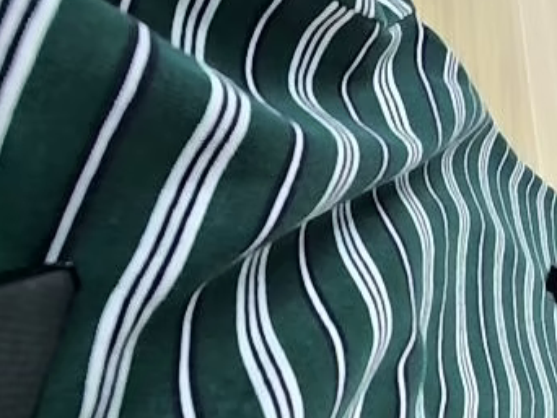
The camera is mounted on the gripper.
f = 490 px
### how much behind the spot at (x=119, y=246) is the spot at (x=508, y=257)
around 15.8 cm

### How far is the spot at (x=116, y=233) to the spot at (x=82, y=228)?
around 0.6 cm

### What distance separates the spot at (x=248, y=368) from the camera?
around 11.1 cm

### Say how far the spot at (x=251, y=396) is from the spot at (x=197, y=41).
around 9.5 cm

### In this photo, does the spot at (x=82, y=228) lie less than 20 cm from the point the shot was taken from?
yes

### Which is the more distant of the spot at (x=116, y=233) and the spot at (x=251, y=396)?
the spot at (x=251, y=396)

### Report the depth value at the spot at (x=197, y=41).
around 13.9 cm

